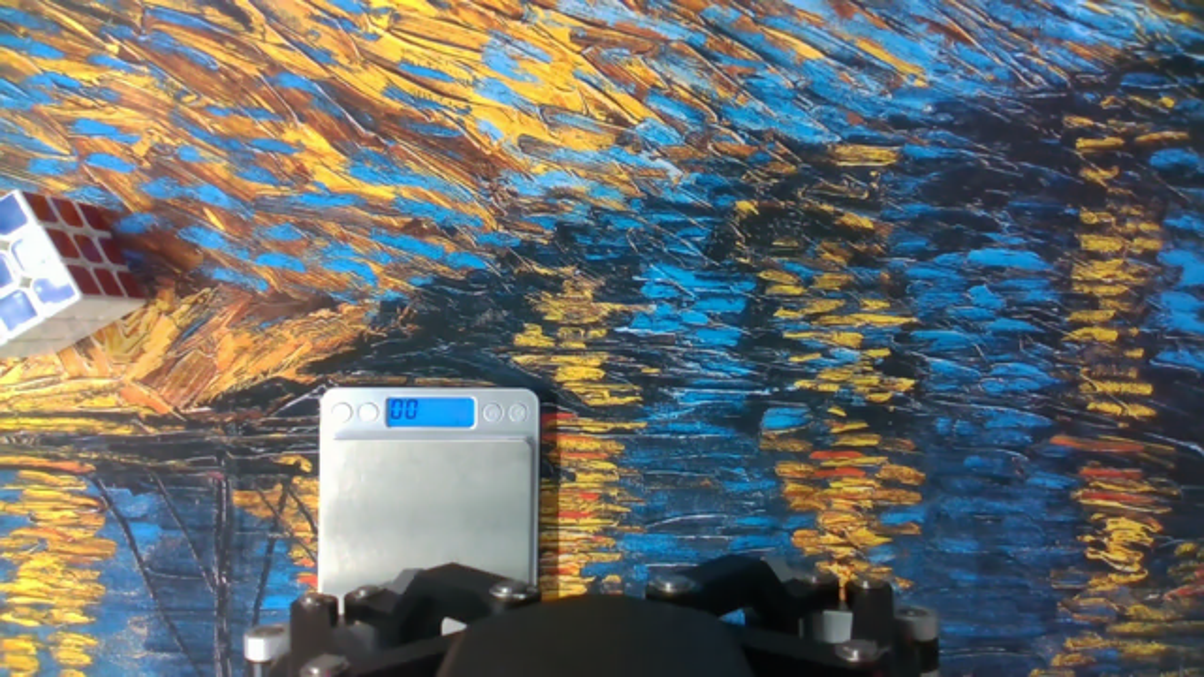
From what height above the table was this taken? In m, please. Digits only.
0.424
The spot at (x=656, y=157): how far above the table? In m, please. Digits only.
0.000
